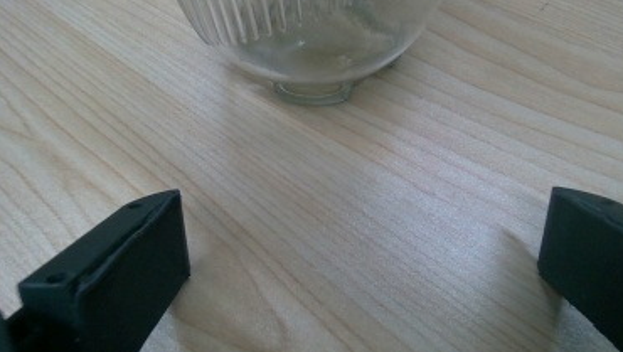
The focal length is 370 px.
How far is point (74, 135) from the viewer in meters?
0.118

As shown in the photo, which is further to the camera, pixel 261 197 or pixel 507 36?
pixel 507 36

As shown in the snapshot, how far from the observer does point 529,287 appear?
0.091 meters

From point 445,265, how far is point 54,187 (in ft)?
0.371

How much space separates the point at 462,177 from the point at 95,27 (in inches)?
5.58

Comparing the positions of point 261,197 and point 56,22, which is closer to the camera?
point 261,197

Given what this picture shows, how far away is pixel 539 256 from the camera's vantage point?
9.2 cm

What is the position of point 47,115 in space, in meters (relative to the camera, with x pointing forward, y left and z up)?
(0.122, 0.086, 0.020)

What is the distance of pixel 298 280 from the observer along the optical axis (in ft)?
0.310

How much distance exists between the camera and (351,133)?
0.114m

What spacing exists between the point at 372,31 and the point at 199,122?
6.1 centimetres

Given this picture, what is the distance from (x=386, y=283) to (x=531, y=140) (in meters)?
0.065

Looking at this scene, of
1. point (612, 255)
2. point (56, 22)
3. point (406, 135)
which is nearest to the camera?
point (612, 255)

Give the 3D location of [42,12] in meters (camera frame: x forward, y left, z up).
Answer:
(0.145, 0.104, 0.063)

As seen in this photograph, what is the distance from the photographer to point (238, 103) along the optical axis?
12.1 cm

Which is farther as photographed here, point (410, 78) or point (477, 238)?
point (410, 78)

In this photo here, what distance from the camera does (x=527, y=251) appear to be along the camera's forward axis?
0.310ft

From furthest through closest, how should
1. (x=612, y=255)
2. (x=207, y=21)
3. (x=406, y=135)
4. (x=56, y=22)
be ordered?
(x=56, y=22), (x=406, y=135), (x=207, y=21), (x=612, y=255)

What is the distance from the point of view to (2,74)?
0.131m

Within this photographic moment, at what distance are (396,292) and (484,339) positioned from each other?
0.90 inches

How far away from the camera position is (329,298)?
0.302 feet

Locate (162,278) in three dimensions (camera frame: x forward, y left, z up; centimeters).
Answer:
(7.3, 2.9, -2.0)

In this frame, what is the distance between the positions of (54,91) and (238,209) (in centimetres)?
7.9
